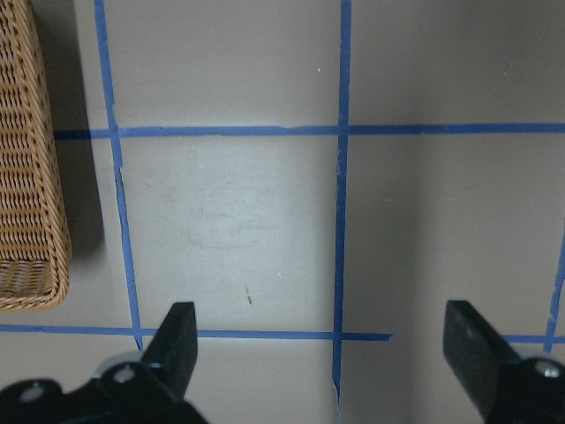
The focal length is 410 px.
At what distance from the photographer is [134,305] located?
0.481 meters

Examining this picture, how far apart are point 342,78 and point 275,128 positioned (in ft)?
0.266

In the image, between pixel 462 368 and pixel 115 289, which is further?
pixel 115 289

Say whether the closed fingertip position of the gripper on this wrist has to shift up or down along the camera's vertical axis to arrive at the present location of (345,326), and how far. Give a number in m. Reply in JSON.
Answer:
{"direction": "down", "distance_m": 0.094}

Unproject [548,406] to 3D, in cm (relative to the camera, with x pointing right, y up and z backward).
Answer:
(5.4, -4.1, -8.5)

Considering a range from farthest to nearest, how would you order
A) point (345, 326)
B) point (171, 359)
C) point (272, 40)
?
1. point (345, 326)
2. point (272, 40)
3. point (171, 359)

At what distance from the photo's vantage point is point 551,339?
18.25 inches

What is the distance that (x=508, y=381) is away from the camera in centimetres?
10.1

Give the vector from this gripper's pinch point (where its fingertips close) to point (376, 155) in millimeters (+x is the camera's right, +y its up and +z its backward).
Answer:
(77, 94, -261)

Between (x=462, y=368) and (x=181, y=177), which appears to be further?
(x=181, y=177)

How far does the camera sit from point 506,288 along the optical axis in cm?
45.1

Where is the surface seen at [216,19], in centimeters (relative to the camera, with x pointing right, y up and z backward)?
(-7.0, 18.2, -39.4)

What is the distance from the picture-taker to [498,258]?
1.450 feet

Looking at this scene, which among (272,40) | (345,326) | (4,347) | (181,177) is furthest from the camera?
(4,347)

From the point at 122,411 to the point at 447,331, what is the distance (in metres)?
0.106

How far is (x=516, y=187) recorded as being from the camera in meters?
0.421

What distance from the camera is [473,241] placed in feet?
1.438

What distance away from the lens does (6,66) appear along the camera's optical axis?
0.400m

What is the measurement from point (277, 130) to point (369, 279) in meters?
0.190

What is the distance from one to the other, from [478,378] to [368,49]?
0.342 meters

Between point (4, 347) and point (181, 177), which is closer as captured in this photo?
point (181, 177)

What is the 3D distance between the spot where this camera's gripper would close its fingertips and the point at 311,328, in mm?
332

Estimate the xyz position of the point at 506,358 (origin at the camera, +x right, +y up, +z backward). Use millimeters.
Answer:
(56, -38, -107)

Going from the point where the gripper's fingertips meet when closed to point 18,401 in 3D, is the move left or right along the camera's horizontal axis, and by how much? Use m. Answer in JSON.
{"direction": "left", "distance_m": 0.070}

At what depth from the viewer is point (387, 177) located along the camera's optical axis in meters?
0.425

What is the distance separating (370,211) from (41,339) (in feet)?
1.383

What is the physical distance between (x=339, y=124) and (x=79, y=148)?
274 millimetres
